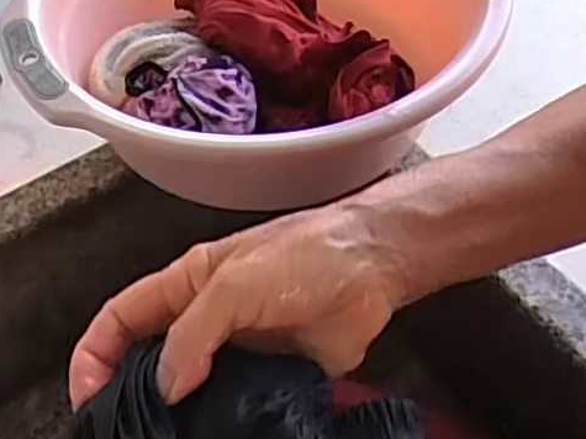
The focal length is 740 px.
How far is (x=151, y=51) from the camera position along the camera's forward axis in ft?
1.593

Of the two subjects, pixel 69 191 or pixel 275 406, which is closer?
pixel 275 406

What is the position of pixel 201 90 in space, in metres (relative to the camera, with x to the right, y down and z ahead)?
(-0.053, -0.075, 0.427)

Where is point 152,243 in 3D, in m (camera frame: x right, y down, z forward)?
(-0.119, 0.020, 0.624)

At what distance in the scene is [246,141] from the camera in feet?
1.303

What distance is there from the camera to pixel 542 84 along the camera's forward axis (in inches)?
69.80

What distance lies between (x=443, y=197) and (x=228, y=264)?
0.094 m

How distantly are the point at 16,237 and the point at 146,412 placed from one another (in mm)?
270

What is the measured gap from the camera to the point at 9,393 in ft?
2.163

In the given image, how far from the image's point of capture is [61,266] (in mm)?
585

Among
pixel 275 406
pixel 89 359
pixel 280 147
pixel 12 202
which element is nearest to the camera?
pixel 275 406

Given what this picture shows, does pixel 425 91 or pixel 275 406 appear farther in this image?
pixel 425 91

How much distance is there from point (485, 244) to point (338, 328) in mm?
74

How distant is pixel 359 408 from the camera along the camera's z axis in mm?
309

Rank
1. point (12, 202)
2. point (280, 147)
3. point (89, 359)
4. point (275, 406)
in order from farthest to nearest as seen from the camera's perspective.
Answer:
1. point (12, 202)
2. point (280, 147)
3. point (89, 359)
4. point (275, 406)

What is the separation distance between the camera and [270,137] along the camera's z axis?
15.70 inches

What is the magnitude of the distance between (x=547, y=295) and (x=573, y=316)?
0.060ft

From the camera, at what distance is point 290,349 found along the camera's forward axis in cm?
31.5

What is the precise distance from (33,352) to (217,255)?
40.7 cm

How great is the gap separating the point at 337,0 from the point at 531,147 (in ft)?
1.203

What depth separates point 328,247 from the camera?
29.2 centimetres

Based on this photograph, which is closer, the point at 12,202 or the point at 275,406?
the point at 275,406

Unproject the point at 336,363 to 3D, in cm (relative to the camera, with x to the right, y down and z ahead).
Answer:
(1.7, 5.9, 31.8)
